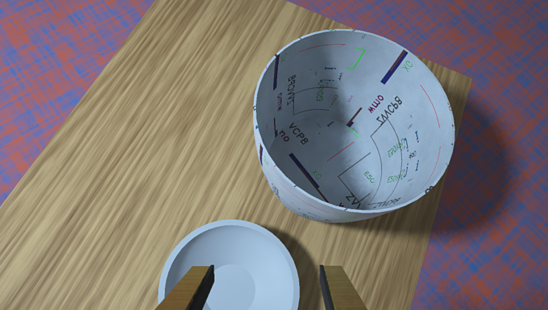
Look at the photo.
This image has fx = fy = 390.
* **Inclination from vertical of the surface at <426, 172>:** 5 degrees
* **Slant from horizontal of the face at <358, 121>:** 77 degrees
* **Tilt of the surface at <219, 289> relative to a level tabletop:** 0 degrees
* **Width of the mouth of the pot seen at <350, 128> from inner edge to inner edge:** 141 millimetres
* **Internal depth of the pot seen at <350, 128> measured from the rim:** 111 millimetres
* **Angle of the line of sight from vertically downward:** 22 degrees
